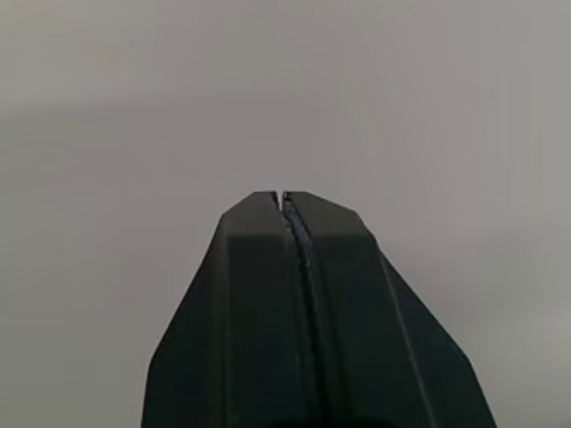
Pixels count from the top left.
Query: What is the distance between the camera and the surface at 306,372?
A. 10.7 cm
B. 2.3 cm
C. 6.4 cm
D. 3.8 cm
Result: C
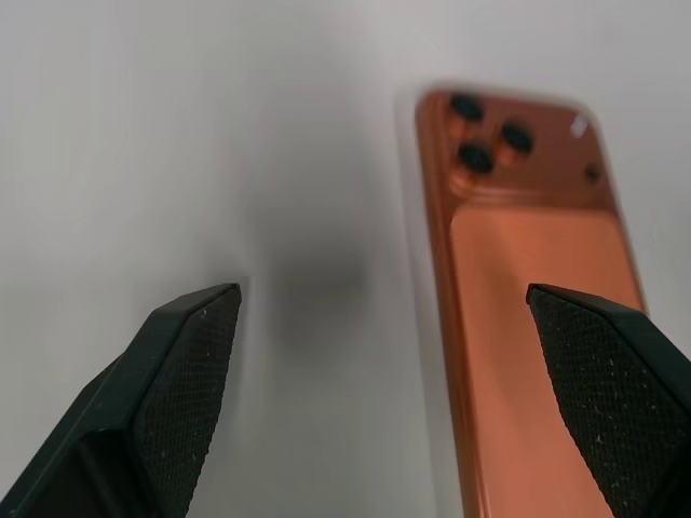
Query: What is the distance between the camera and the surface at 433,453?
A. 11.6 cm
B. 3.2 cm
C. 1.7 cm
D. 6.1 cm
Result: A
